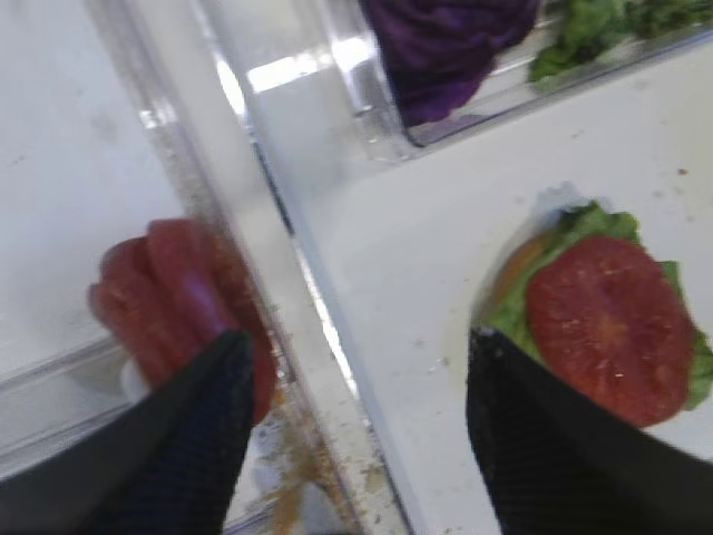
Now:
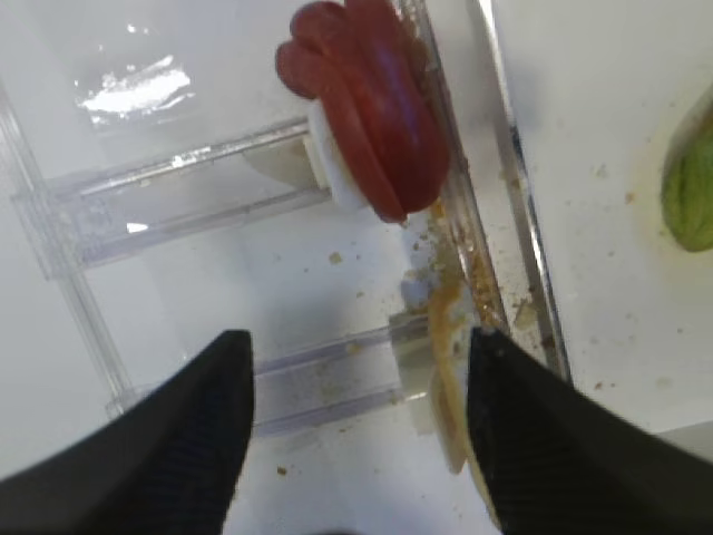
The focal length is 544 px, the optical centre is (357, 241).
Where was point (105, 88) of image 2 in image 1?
out of view
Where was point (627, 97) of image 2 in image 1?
[432, 278]
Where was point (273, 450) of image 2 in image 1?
out of view
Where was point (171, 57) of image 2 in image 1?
out of view
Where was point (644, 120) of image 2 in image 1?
[449, 295]
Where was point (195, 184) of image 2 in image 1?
[19, 411]
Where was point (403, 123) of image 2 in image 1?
hidden
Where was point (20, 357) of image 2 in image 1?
out of view
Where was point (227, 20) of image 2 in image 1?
[40, 249]
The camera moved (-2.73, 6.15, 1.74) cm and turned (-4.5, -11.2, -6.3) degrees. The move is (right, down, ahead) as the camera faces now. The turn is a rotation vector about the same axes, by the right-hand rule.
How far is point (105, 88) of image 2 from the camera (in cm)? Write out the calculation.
In image 1: out of view, so can't triangulate
Estimated depth ≈ 22.4 cm
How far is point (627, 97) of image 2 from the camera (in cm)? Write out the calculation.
In image 1: (432, 278)
Lens distortion: small
Without the rotation = (432, 278) rotated by (4.5, 11.2, 6.3) degrees = (542, 250)
Disparity in y = 250 − 97 = 153 px
Pixels from centre = 250 − 241 = 9 px
Depth = (focal length × move down − pixels from centre × move ahead) ÷ disparity = (544 × 6.15 − 9 × 1.74) ÷ 153 = (3345.6 − 15.66) ÷ 153 = 3329.94 ÷ 153 = 21.8 cm
